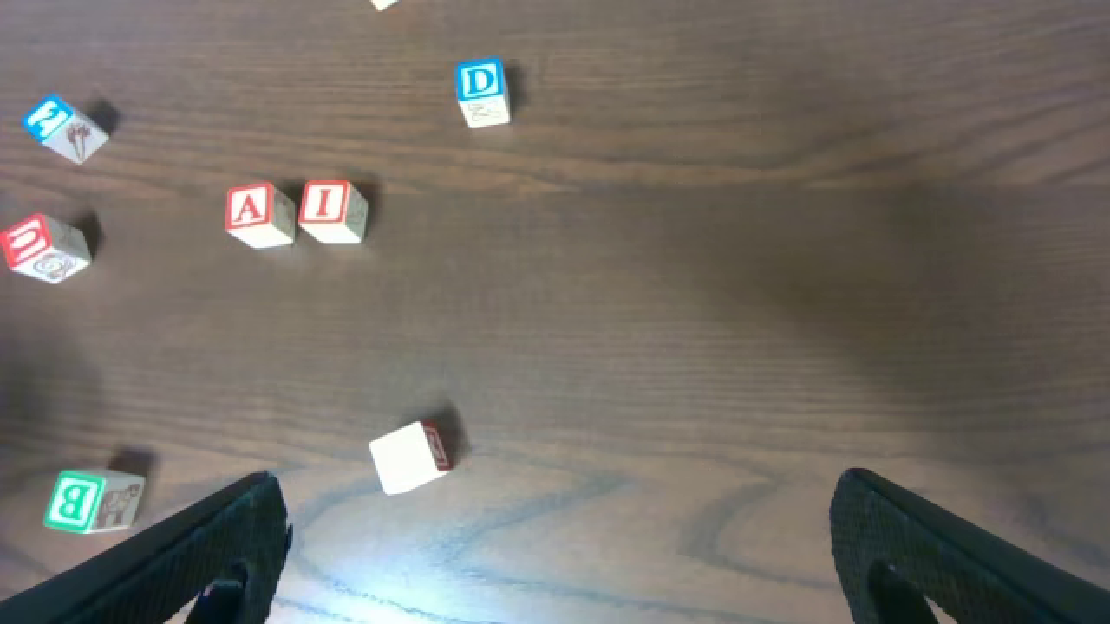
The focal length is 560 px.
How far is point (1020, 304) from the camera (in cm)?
31.9
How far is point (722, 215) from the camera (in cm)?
35.3
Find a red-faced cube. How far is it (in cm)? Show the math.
Pixel: (333, 205)
Edges: (300, 212), (366, 212)
Apparent size = 366 - 300 = 66 px
Physical size ≈ 4.0 cm
Distance from the camera = focal length * physical size / apparent size = 560 * 4.0 / 66 = 33.9 cm
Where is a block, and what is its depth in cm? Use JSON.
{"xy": [47, 253], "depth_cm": 36.5}
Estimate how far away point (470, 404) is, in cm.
33.7
